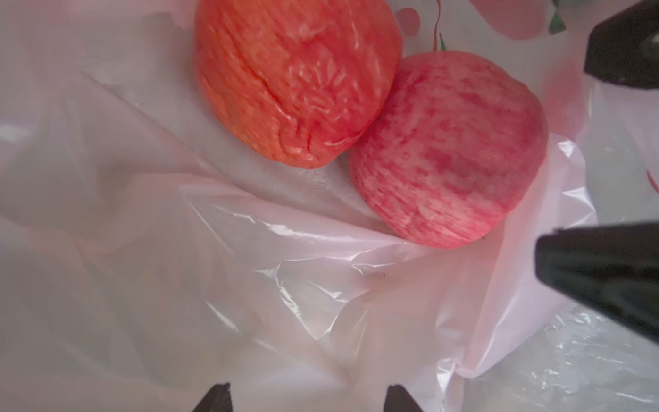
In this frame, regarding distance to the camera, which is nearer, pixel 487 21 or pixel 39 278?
pixel 39 278

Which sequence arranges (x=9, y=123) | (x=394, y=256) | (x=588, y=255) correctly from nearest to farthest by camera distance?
(x=588, y=255), (x=9, y=123), (x=394, y=256)

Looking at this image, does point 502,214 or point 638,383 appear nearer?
point 502,214

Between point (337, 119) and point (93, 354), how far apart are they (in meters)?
0.122

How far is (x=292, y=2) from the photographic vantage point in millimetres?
89

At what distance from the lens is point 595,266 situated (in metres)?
0.085

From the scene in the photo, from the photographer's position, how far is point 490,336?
0.127 meters

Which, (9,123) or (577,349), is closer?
(9,123)

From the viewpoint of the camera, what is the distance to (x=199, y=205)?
0.437 feet

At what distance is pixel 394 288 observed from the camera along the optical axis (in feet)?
0.516

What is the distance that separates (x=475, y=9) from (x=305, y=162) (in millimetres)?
165

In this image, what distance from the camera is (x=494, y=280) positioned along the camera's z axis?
0.438 ft

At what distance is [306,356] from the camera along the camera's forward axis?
0.483 feet

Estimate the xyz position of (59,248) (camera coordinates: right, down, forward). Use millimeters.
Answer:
(-101, 15, 112)

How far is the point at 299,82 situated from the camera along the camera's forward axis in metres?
0.092

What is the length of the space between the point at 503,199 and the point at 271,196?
9.8 centimetres

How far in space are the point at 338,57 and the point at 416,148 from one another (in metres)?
0.049

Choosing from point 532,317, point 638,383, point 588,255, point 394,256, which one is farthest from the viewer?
point 638,383

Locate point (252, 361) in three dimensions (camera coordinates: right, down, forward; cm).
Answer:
(-3.5, 6.5, 13.7)

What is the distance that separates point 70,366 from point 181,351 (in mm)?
39

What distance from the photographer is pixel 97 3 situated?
4.76 inches

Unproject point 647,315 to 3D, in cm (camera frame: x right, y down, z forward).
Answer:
(7.7, 2.5, 8.0)

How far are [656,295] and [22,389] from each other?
0.193 m
